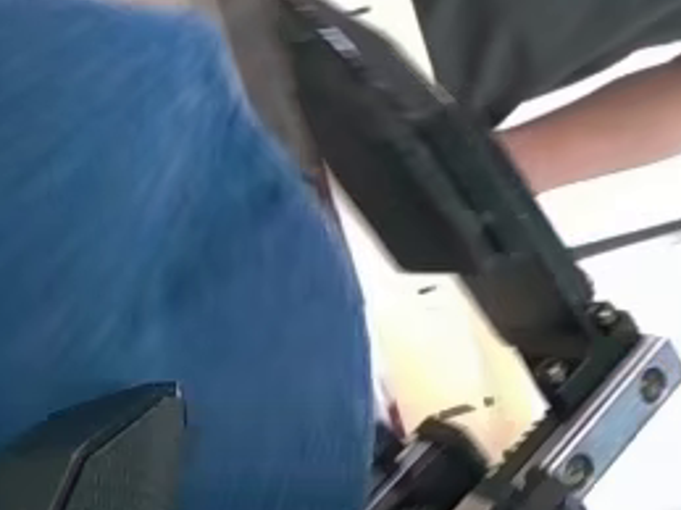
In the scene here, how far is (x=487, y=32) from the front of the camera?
29.35 inches

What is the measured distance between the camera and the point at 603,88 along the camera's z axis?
32.19 inches

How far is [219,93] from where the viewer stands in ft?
0.387

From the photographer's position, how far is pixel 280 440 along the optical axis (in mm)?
123

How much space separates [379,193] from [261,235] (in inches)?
1.88

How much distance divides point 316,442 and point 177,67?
0.047m

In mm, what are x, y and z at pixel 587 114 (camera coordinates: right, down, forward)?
(191, -108, 806)

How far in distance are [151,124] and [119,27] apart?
0.011 meters

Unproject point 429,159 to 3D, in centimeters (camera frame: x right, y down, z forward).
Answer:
(1.3, -1.3, 14.9)

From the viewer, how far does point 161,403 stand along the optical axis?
0.103 m

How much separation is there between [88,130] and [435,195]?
6.0 cm

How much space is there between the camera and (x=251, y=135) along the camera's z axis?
0.121 metres

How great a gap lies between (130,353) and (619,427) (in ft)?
0.240

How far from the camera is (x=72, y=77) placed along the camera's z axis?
4.16 inches

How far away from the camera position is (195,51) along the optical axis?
11.6 centimetres

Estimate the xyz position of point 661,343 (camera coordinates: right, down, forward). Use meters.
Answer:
(0.049, 0.013, 0.155)

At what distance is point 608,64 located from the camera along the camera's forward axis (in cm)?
78.9

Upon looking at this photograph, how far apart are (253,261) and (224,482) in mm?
26
